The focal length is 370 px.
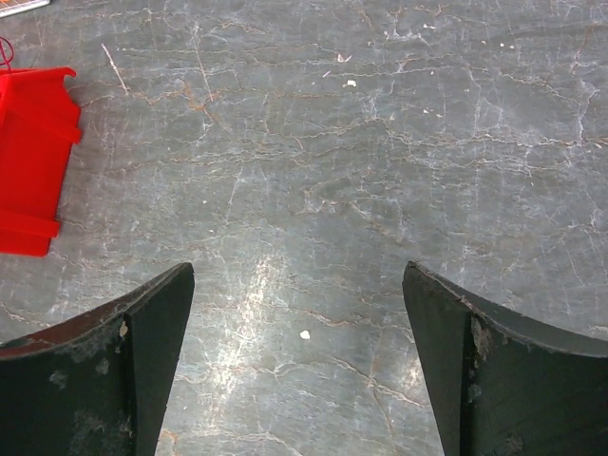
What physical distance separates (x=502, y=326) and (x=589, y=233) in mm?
220

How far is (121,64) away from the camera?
0.35 metres

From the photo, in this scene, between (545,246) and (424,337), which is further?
(545,246)

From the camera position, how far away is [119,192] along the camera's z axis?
330 mm

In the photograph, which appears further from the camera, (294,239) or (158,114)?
(158,114)

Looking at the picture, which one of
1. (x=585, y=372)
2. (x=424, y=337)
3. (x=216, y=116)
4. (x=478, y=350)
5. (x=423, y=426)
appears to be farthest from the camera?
(x=216, y=116)

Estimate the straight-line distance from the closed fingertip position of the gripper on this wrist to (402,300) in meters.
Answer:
0.14

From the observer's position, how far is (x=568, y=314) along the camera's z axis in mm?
241

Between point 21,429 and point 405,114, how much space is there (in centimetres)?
28.7

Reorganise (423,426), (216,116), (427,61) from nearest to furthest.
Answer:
(423,426) < (427,61) < (216,116)

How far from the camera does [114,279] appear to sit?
1.033 feet

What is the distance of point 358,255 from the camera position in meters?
0.28

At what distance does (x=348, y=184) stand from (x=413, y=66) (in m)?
0.11

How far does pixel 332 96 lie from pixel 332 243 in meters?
0.12

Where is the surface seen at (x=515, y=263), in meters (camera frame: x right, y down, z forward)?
(0.146, 0.024, 0.253)

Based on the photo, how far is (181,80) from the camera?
337mm

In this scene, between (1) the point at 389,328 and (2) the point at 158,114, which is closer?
(1) the point at 389,328

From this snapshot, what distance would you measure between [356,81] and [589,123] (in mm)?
170

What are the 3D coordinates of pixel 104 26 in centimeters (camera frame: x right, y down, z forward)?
(-19.8, -20.3, 36.8)

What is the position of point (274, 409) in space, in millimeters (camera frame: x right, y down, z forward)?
(-21, 132, 269)

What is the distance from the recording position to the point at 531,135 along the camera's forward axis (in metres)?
0.27

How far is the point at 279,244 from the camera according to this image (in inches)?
11.43

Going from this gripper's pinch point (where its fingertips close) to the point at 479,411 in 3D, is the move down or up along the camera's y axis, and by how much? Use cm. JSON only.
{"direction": "down", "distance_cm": 2.6}

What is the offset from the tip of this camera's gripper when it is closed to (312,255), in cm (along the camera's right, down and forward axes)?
(1.0, 0.2, 13.4)

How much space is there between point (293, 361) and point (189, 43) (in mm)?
296

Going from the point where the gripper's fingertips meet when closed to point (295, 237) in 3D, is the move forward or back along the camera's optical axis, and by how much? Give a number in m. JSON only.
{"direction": "forward", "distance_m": 0.139}

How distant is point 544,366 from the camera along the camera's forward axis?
0.212 feet
